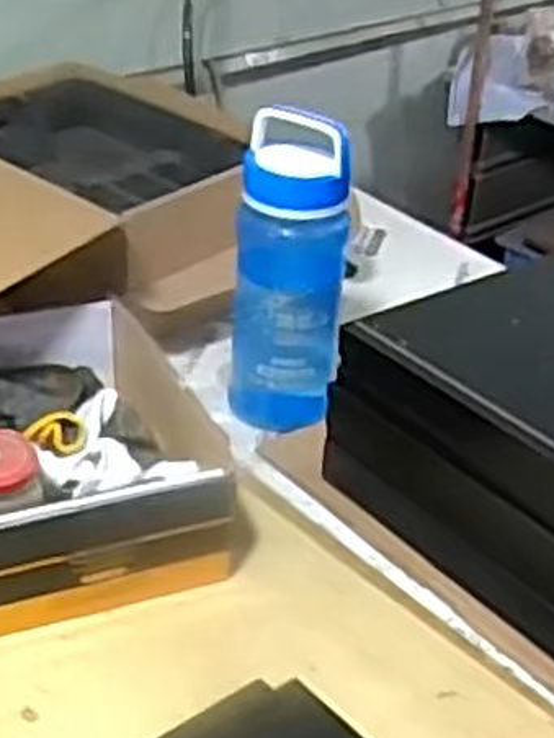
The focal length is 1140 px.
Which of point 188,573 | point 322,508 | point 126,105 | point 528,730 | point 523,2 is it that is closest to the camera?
point 528,730

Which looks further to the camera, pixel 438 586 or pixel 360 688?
pixel 438 586

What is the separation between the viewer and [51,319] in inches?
41.37

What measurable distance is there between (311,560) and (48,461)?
22.6cm

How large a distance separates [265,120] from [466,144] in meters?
1.208

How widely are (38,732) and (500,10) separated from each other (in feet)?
5.944

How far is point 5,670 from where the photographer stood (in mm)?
798

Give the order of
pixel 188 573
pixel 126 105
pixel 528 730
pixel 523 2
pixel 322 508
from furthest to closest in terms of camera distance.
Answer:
pixel 523 2, pixel 126 105, pixel 322 508, pixel 188 573, pixel 528 730

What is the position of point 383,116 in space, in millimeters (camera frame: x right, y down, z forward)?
(200, -470, 2195)

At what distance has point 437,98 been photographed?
2.179 metres

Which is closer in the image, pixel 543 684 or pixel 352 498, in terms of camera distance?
pixel 543 684

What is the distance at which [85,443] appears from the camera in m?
0.894

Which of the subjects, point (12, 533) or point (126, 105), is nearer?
point (12, 533)

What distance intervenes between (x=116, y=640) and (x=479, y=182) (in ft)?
5.168

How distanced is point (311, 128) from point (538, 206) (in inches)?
59.09

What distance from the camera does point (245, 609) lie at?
0.867 m

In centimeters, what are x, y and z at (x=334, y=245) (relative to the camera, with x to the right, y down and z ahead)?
(5.1, -11.0, 103.9)

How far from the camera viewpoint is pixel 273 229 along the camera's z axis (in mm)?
1037

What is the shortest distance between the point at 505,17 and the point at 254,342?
1.397 m

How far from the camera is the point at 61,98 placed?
142.5cm

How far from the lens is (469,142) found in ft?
7.096

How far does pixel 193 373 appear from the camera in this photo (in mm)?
1214

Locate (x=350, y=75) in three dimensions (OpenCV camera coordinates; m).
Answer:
(0.134, -0.528, 2.130)
